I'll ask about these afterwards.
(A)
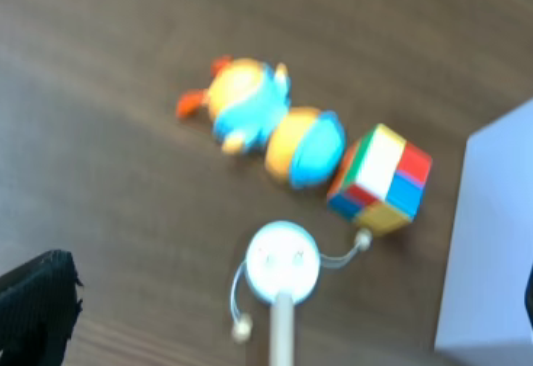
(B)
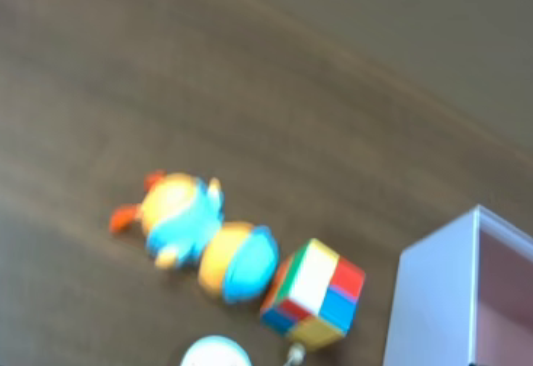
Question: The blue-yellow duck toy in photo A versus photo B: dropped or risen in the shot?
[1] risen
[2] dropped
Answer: 1

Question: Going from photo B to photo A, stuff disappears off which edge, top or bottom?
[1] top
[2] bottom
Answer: 1

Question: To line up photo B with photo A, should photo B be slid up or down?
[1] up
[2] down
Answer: 1

